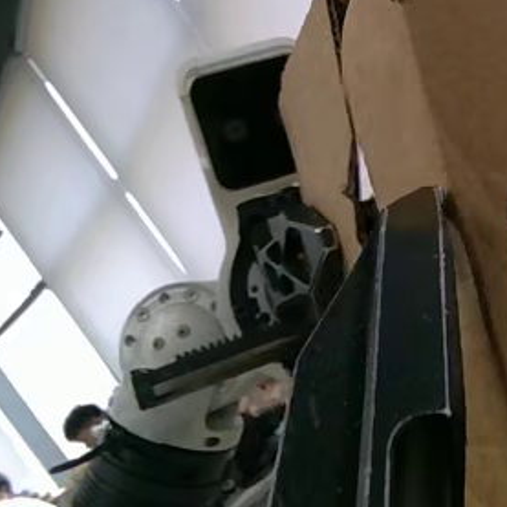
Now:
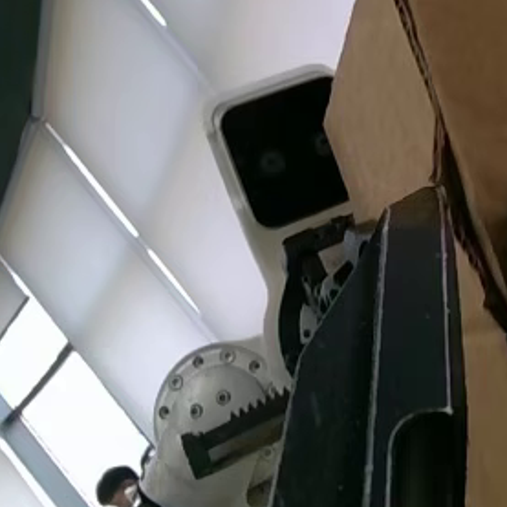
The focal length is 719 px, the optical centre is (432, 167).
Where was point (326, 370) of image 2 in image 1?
on the gripper
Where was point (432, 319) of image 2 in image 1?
on the gripper
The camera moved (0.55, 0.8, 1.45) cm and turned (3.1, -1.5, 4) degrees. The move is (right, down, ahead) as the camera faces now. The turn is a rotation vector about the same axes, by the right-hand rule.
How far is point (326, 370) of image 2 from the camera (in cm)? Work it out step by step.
Same point in image 1: it moves with the camera, so can't triangulate
Depth by eye ≈ 6.4 cm
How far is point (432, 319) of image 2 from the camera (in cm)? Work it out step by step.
Same point in image 1: it moves with the camera, so can't triangulate
Depth by eye ≈ 6.7 cm
